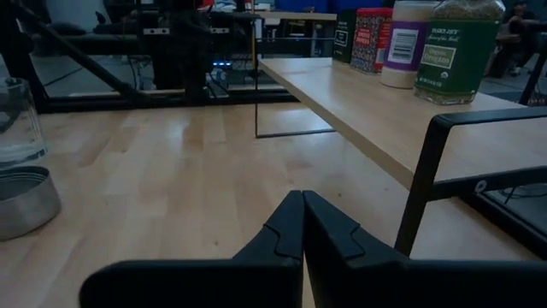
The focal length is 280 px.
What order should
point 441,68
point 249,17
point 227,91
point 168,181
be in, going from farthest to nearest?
point 227,91 > point 249,17 > point 168,181 > point 441,68

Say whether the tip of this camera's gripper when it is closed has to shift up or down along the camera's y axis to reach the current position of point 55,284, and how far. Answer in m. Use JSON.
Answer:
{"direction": "down", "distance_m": 0.098}

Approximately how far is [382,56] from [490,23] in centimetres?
14.3

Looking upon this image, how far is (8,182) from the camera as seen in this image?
32.9 centimetres

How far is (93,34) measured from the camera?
1.02 m

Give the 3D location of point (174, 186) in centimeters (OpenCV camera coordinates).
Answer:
(-14.3, 4.3, 39.2)

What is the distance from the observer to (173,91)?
2.616ft

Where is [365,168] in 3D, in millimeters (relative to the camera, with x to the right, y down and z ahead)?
(146, 21, 454)

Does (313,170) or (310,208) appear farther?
(313,170)

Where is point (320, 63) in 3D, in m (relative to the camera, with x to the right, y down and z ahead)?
(0.070, -0.145, 0.441)

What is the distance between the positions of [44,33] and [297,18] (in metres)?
2.26

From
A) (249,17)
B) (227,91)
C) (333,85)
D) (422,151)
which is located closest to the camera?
(422,151)

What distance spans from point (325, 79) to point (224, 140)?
0.844 feet

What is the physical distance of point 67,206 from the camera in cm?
34.8

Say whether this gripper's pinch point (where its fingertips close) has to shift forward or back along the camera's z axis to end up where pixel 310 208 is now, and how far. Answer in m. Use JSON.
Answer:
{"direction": "back", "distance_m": 0.022}

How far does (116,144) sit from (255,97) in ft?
1.20

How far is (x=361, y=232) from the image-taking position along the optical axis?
0.233 feet

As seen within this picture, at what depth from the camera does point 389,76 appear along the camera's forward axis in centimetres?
31.4

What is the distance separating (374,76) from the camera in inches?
14.21

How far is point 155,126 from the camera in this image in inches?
23.39

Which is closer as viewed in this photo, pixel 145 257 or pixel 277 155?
pixel 145 257

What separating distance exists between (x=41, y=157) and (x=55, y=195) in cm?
18.3

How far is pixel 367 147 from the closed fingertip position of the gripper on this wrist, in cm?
9.4

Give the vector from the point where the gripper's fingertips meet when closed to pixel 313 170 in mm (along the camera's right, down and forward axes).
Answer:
(49, 6, 332)

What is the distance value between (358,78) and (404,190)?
0.574 feet

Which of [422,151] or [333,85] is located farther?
[333,85]

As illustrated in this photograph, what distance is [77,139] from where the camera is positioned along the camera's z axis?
527 mm
